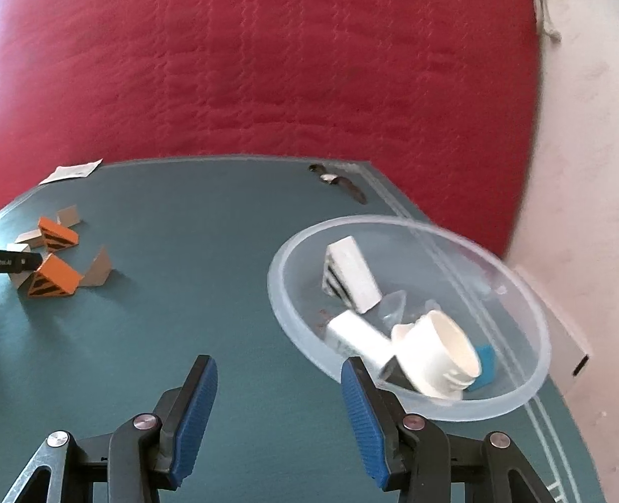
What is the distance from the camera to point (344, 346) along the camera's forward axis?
6.97 inches

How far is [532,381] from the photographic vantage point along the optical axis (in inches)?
5.82

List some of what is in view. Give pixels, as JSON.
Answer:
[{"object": "clear plastic bowl", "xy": [521, 288]}]

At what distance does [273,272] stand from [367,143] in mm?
563

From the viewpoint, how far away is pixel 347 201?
1.508ft

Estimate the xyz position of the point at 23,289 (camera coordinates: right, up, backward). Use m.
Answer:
(-0.283, -0.030, -0.206)

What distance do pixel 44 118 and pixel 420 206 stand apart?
3.377ft

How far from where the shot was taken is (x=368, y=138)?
0.68 metres

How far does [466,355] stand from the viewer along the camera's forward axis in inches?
6.59

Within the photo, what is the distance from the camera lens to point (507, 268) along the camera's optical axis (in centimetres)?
26.4

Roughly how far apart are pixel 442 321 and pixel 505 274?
0.446ft

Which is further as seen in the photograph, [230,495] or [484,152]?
[484,152]

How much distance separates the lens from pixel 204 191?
17.66 inches

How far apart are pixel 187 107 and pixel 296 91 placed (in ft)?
0.81

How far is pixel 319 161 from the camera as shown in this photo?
0.66m

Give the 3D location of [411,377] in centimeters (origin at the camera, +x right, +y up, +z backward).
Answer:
(5.7, -6.6, -15.0)

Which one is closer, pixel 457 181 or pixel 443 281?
pixel 443 281

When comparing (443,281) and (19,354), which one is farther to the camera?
(443,281)
